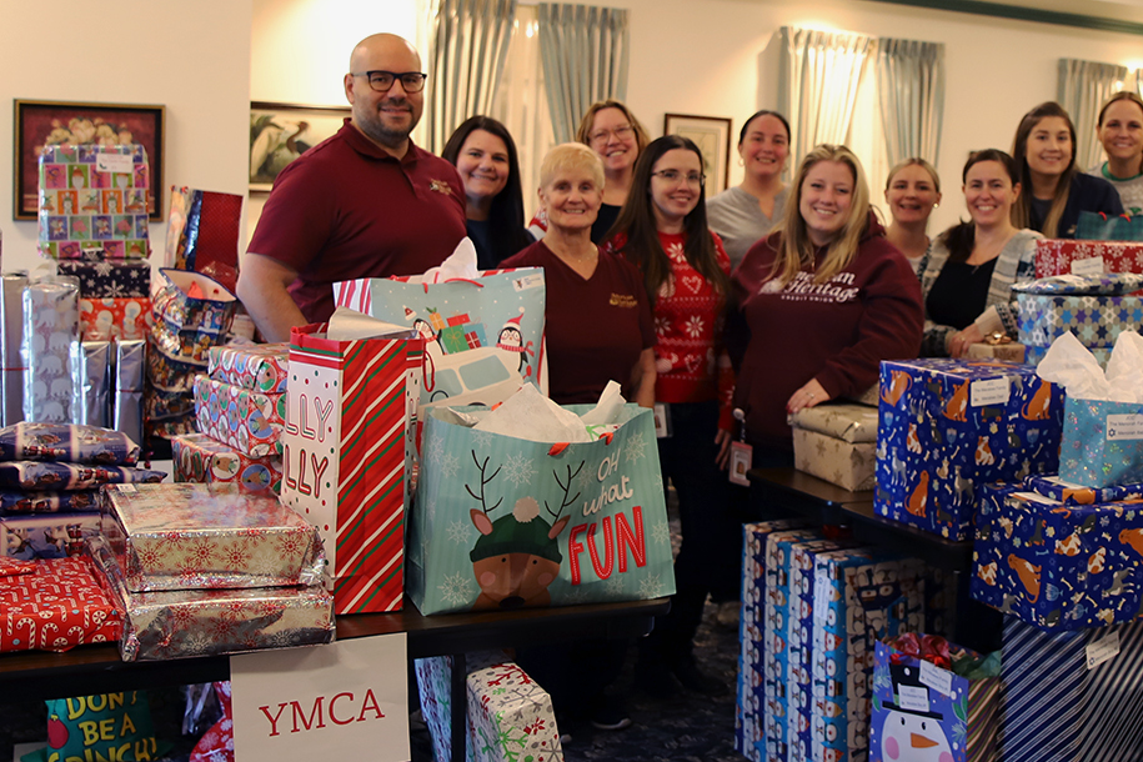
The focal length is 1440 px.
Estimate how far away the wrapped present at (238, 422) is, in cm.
227.0
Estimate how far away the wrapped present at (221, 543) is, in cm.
194.6
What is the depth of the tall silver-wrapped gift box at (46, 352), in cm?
336.9
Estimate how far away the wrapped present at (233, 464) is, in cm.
228.9
